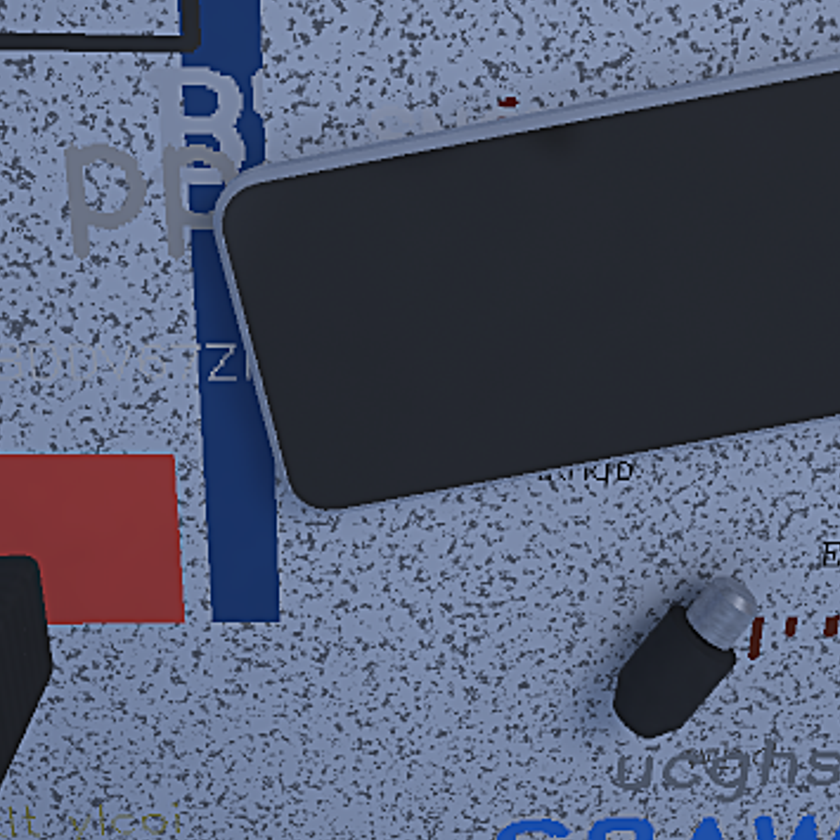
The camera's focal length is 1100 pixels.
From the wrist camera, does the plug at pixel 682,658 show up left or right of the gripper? That's right.
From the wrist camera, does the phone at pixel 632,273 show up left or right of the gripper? That's right.
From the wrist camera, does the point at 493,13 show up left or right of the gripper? That's right.
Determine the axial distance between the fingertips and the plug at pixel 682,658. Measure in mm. About 111 mm along the axis.
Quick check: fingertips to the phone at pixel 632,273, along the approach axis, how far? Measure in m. The phone at pixel 632,273 is 0.120 m ahead.
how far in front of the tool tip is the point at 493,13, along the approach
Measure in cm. It's 12.9 cm.
